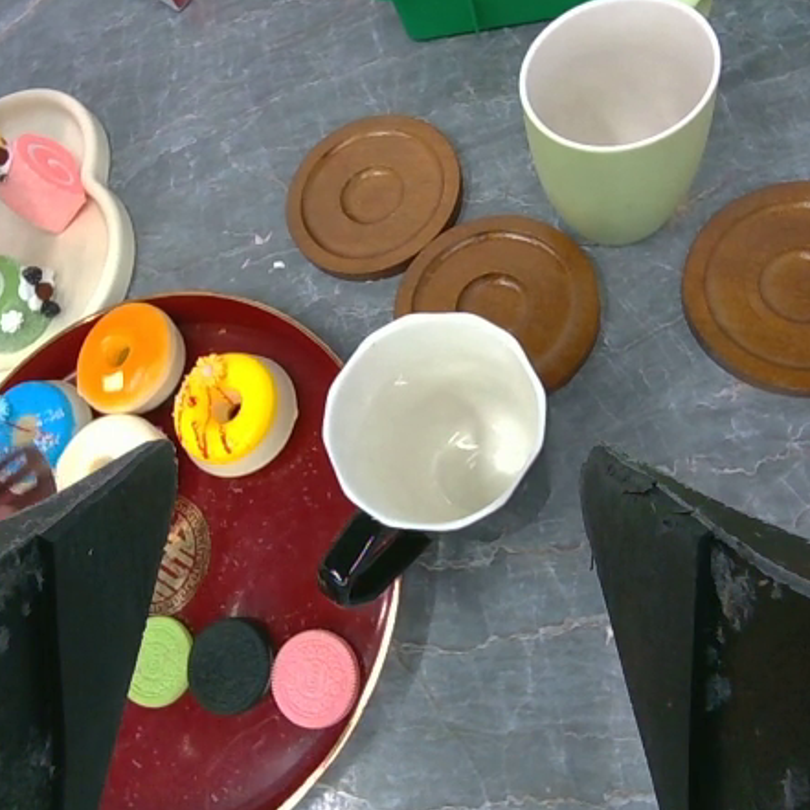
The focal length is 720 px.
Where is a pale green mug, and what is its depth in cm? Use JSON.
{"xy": [618, 79], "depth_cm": 34.8}
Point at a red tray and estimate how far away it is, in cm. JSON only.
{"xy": [186, 759], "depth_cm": 35.8}
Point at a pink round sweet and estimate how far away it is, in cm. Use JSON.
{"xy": [316, 667], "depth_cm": 34.7}
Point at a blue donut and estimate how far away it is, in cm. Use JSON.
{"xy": [33, 414], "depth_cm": 42.0}
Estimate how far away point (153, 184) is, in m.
0.502
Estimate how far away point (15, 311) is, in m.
0.455
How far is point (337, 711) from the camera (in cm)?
33.8
